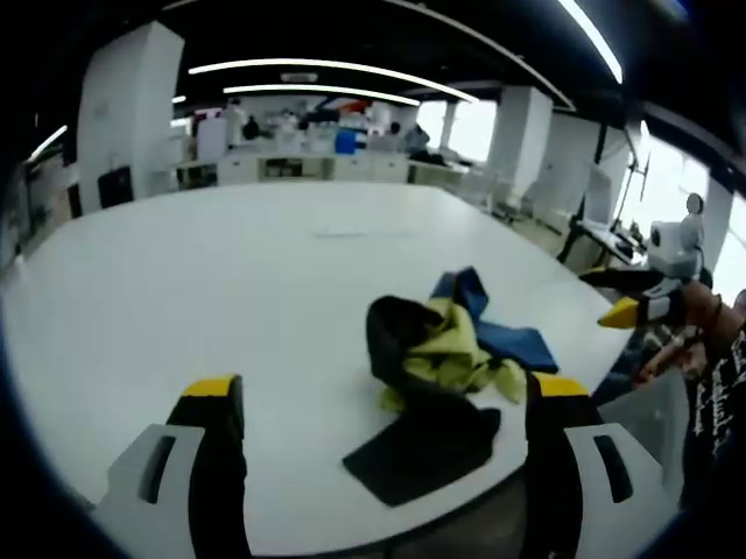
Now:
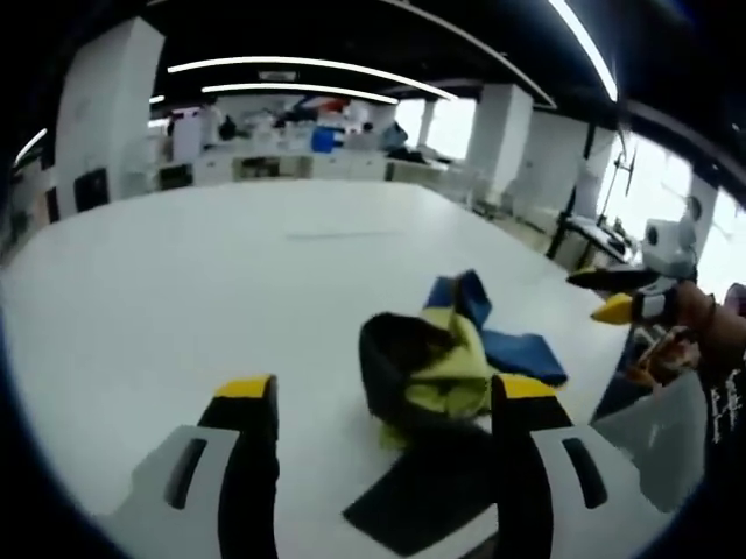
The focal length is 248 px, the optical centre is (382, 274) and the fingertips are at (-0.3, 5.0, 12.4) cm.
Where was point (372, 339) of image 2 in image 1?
[378, 317]
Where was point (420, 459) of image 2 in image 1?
[413, 420]
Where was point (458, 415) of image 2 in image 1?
[449, 386]
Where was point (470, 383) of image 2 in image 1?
[456, 357]
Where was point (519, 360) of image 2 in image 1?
[513, 349]
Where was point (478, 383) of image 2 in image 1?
[462, 358]
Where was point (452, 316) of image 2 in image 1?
[450, 304]
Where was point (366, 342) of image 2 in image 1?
[372, 320]
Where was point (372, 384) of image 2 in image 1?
[376, 355]
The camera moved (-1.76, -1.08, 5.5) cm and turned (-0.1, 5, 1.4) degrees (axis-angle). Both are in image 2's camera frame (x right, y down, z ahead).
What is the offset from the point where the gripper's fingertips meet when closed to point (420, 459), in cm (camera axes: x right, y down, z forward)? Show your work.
Same point in image 1: (413, 420)
Lens distortion: too large to triangulate
Estimated depth ≈ 17.1 cm
Right of the camera ≈ 3.3 cm
Down from the camera ≈ 16.3 cm
From the fingertips = (right, down, depth) - fingertips = (3.3, 16.3, 17.1) - (-0.3, 5.0, 12.4) = (3.6, 11.3, 4.7) cm
Between the fingers? no
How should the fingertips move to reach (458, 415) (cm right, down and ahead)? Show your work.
Same point in image 1: (449, 386)
Lens distortion: too large to triangulate
Estimated depth ≈ 20.1 cm
Right of the camera ≈ 7.3 cm
Down from the camera ≈ 13.5 cm
From the fingertips = (right, down, depth) - fingertips = (7.3, 13.5, 20.1) - (-0.3, 5.0, 12.4) = (7.6, 8.5, 7.7) cm
Between the fingers? no
